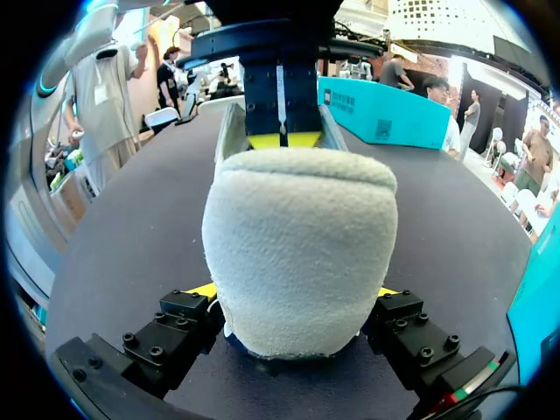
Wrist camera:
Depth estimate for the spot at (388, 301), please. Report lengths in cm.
7.1 cm
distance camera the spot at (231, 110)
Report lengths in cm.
9.5 cm
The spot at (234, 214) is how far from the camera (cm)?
5.2 cm
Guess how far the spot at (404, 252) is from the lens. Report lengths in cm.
15.6 cm
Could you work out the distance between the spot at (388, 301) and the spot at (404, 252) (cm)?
10.8 cm
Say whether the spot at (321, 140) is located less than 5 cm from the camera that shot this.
no
